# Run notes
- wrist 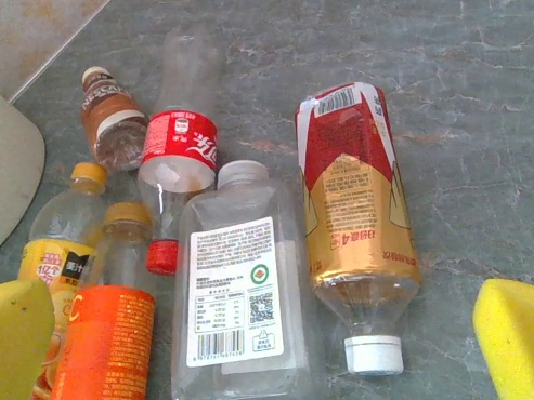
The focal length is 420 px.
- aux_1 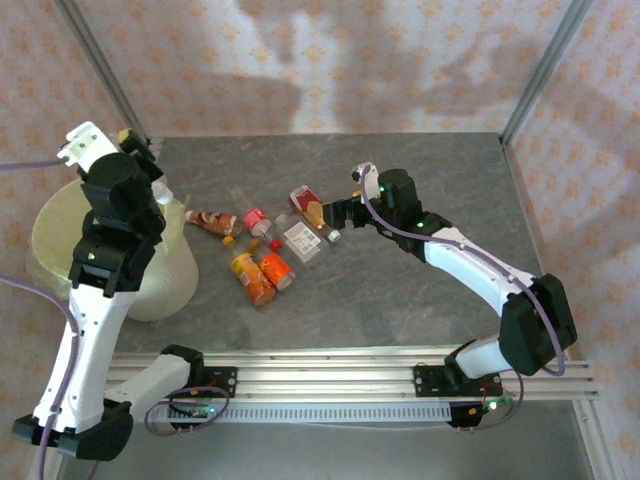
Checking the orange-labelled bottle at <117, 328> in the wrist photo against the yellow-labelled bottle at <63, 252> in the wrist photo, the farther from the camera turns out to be the yellow-labelled bottle.
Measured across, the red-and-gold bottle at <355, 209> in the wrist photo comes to 6 cm.
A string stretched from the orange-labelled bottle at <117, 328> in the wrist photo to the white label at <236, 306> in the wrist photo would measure 8 cm.
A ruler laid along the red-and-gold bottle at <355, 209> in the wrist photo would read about 18 cm.
